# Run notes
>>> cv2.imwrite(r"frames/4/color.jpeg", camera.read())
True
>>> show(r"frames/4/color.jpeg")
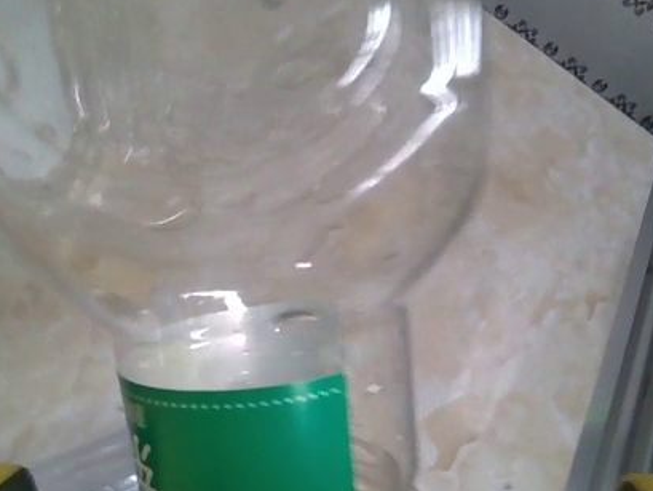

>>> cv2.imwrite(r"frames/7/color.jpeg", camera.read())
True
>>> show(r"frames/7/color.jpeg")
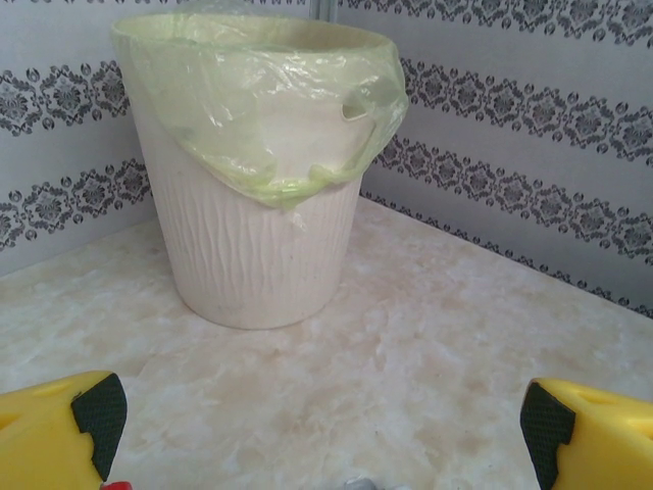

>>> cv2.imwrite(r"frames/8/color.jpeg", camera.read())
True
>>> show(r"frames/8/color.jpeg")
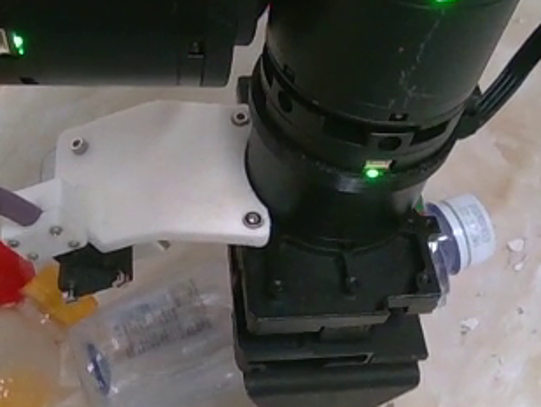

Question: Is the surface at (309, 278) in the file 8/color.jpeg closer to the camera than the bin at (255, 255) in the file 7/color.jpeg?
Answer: yes

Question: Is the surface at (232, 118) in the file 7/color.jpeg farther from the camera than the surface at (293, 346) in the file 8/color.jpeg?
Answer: yes

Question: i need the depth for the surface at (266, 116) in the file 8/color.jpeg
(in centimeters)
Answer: 18.5 cm

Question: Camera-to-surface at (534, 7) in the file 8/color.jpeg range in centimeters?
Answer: 41.1 cm

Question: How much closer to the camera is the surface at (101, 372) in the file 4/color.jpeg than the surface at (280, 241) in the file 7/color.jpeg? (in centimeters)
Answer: 10.3 cm

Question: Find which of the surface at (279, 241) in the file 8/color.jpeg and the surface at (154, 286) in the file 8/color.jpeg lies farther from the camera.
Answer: the surface at (154, 286) in the file 8/color.jpeg

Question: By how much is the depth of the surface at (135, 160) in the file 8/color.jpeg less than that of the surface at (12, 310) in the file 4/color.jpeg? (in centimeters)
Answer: 6.5 cm

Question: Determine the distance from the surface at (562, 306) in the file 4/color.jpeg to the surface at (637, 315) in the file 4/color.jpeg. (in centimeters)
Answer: 6.9 cm

